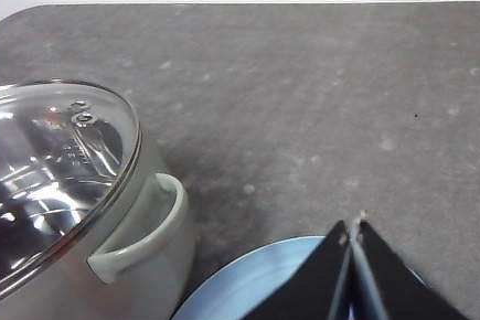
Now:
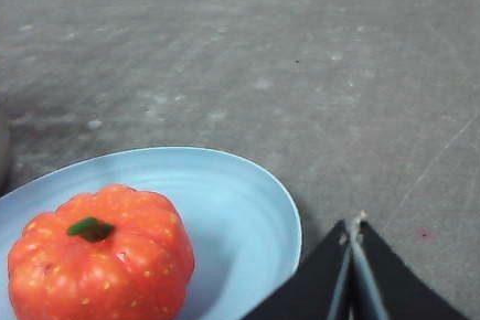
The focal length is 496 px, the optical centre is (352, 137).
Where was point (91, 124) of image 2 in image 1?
[245, 188]
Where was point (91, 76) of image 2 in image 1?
[234, 130]
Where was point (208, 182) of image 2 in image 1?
hidden
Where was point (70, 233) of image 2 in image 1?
out of view
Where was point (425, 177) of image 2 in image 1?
out of view
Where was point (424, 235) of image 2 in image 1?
out of view
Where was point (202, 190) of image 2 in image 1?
hidden
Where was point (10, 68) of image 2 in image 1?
[163, 118]
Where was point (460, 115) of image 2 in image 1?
out of view
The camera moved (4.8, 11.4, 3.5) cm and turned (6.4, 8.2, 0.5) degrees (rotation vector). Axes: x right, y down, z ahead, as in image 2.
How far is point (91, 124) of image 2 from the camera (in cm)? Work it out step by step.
Match in image 1: (245, 188)
Lens distortion: small
Corrected for the turn = (245, 188) rotated by (-6.4, -8.2, -0.5) degrees = (166, 250)
Disparity in y = 250 - 124 = 126 px
Pixels from centre = 250 - 137 = 113 px
Depth = (focal length * move down - pixels from centre * move ahead) / disparity = (496 * 11.4 - 113 * 3.5) / 126 = (5654.4 - 395.5) / 126 = 5258.9 / 126 = 41.7 cm
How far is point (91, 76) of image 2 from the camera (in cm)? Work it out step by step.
Match in image 1: (234, 130)
Lens distortion: small
Corrected for the turn = (234, 130) rotated by (-6.4, -8.2, -0.5) degrees = (155, 188)
Disparity in y = 188 - 76 = 112 px
Pixels from centre = 188 - 137 = 51 px
Depth = (focal length * move down - pixels from centre * move ahead) / disparity = (496 * 11.4 - 51 * 3.5) / 112 = (5654.4 - 178.5) / 112 = 5475.9 / 112 = 48.9 cm
